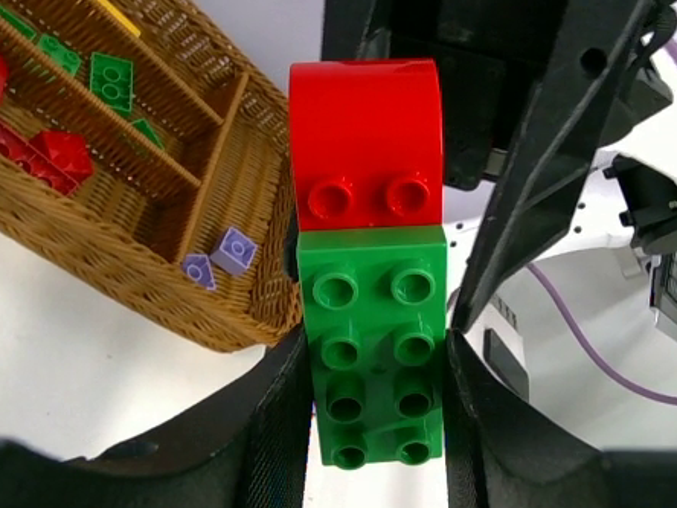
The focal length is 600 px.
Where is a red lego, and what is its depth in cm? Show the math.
Location: (366, 118)
Edge pixels: (363, 61), (369, 226)
Size in the image = sqrt((369 - 363)^2 + (226 - 61)^2) = 165 px
True size: about 3.4 cm
Distance = focal length * true size / size in the image = 600 * 3.4 / 165 = 12.4 cm
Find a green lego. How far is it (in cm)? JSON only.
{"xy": [372, 284], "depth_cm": 12.7}
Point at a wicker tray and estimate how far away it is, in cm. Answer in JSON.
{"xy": [153, 205], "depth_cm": 50.4}
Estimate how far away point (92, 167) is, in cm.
44.0
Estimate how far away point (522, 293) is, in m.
1.195
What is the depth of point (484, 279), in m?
0.178
